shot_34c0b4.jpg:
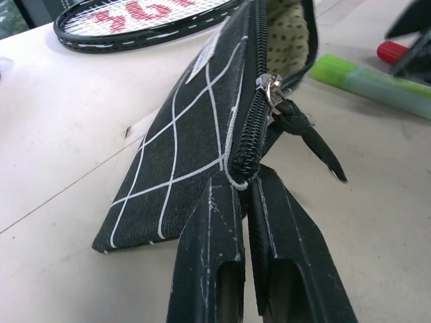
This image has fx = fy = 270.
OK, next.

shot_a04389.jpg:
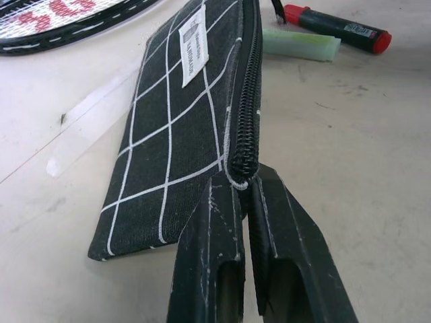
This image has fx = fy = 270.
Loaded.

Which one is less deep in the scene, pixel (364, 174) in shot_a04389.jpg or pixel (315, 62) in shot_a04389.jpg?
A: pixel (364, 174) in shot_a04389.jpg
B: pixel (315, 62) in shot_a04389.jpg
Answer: A
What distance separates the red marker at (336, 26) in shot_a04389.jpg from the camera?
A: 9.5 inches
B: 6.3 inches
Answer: A
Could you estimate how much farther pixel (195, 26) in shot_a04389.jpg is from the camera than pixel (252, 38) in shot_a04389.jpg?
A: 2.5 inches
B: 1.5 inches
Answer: A
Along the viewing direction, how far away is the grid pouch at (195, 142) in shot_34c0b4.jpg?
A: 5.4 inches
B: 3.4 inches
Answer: A
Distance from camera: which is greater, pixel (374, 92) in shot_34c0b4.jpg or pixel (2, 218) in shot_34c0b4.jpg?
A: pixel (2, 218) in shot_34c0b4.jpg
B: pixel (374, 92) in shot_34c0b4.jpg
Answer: B
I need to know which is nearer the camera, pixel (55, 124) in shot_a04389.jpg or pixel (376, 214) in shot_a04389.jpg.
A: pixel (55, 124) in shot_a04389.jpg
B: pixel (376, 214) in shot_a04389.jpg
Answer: B
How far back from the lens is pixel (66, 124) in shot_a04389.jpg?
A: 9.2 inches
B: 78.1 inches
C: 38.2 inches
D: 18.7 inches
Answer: A
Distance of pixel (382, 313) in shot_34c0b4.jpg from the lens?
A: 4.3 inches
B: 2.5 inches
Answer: A
